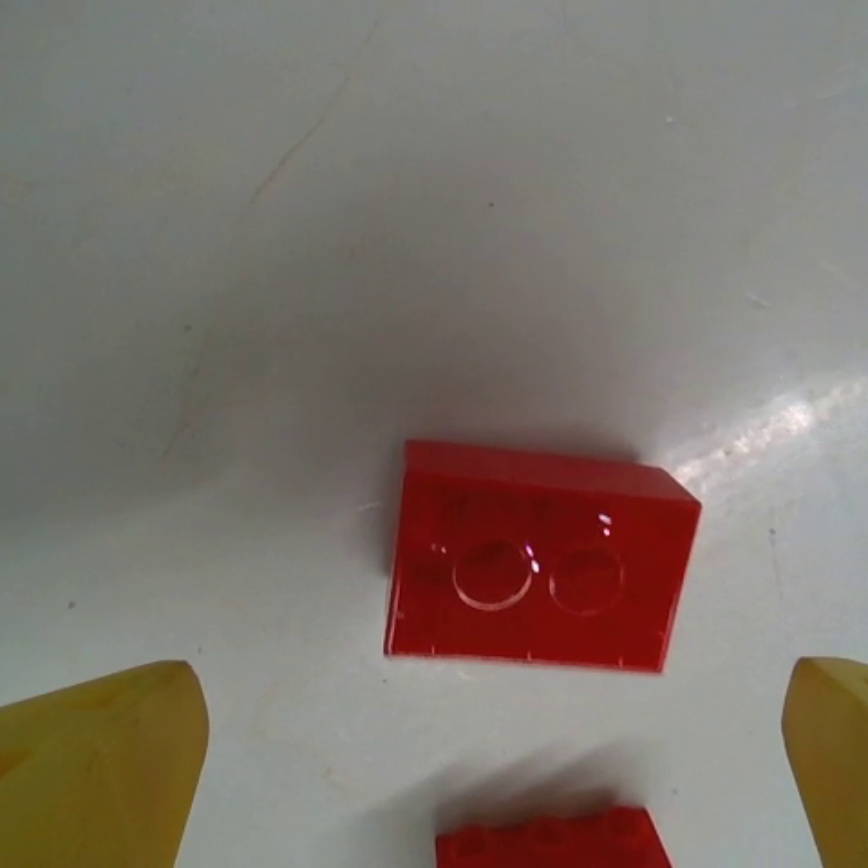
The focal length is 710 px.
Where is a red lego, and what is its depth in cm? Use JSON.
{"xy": [537, 559], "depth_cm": 11.4}
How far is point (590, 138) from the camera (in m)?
0.118
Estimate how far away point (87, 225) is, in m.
0.113
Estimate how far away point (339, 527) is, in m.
0.132
